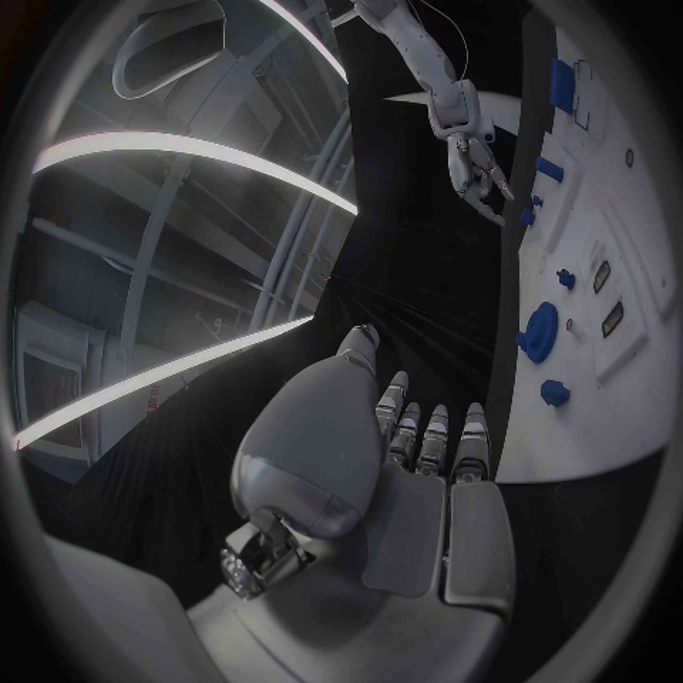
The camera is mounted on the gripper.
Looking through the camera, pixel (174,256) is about 1.62 m away.
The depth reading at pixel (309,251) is 3.01 m.
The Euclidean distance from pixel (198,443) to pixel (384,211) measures 1.87 m.
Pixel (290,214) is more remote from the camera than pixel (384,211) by 1.07 m.
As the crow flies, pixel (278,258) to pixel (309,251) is 0.62 m.
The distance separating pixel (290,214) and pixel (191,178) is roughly 1.49 m.
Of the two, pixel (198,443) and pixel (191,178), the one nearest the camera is pixel (198,443).
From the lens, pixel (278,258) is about 2.58 m away.
